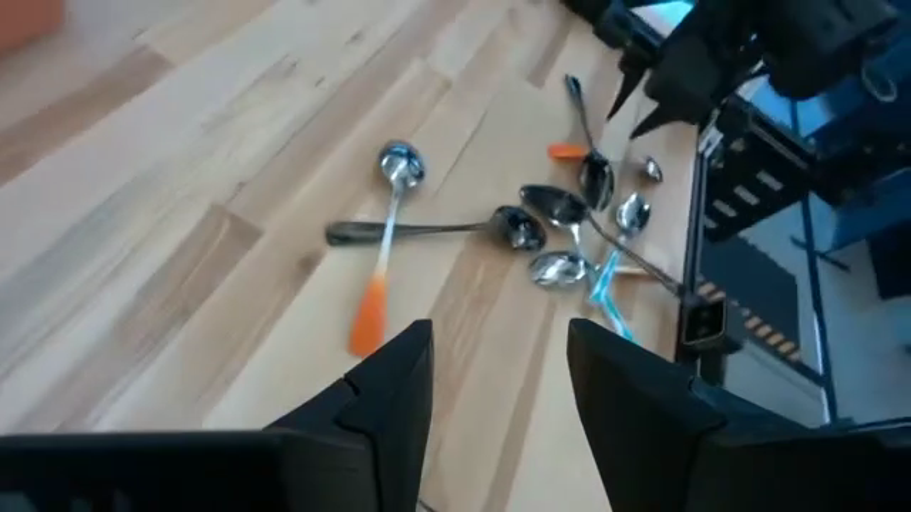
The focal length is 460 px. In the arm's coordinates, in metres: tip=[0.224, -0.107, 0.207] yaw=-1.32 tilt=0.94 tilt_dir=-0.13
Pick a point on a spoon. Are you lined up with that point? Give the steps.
Spoon: pixel (400, 157)
Where the gripper would land, going straight down: (320, 445)
Gap right in the picture ≈ 0.034 m
Gap up in the picture ≈ 0.234 m
Picture right, in the arm's axes = (cos(yaw), sin(yaw)) = (cos(-1.32), sin(-1.32)) = (0.248, -0.969)
Picture up, in the arm's axes = (-sin(yaw), cos(yaw)) = (0.969, 0.248)
Move = gap right · picture right + gap up · picture up = 0.034 · (0.248, -0.969) + 0.234 · (0.969, 0.248) = (0.235, 0.025) m
Target = tip + move = (0.224, -0.107) + (0.235, 0.025) = (0.459, -0.082) m
Length of the move = √(0.235² + 0.025²) = 0.236 m
Lined up (within 0.02 m)? 0.236 ≥ 0.02, so no
